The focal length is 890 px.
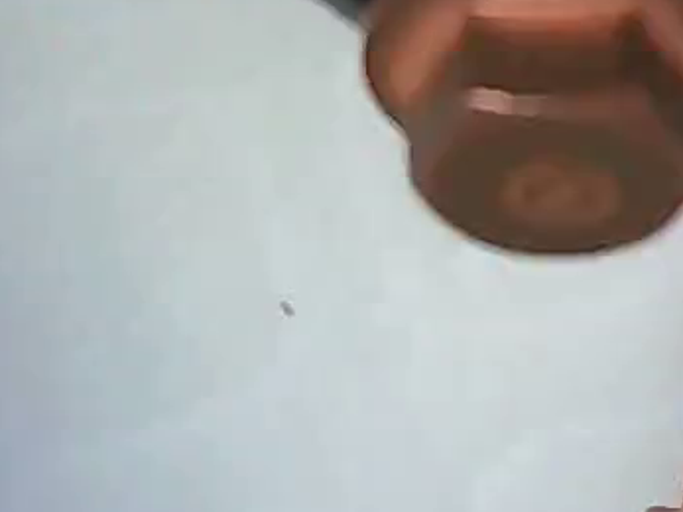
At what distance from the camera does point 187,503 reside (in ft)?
1.000

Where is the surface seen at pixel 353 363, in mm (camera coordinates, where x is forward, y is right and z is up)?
(304, 4, -37)

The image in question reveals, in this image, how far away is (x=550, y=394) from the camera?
29.6cm

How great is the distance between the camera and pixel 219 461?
30.6 cm

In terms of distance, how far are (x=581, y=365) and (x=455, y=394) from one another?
4.2 centimetres

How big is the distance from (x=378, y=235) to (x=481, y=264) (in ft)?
0.119

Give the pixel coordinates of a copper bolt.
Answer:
(558, 93)

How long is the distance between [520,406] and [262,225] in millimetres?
107

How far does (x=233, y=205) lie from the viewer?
1.031ft

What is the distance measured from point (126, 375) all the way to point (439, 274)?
115 mm

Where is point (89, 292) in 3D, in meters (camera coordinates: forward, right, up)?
(0.317, -0.090, -0.013)

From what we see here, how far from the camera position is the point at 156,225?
1.039 ft

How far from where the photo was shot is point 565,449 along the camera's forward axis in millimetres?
293

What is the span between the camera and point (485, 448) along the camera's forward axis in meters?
0.297

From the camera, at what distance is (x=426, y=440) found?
0.299 metres
